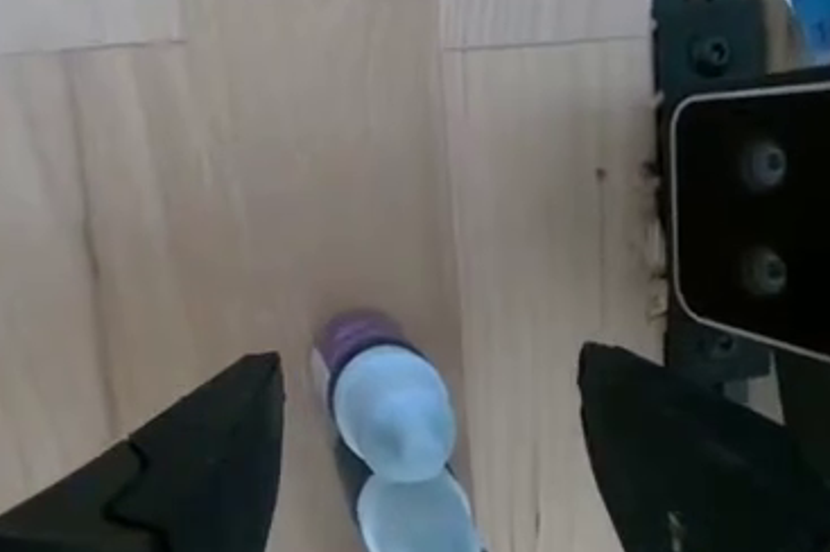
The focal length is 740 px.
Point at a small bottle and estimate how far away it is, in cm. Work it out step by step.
Location: (385, 390)
Endpoints: (334, 416), (439, 375)
Size in the image = √((439 − 334)² + (416 − 375)²) = 113 px
True size ≈ 1.7 cm
Depth = focal length × true size ÷ size in the image = 740 × 1.7 ÷ 113 = 11.1 cm
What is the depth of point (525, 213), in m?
0.14
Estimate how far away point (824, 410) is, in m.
0.13
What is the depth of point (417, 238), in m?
0.14
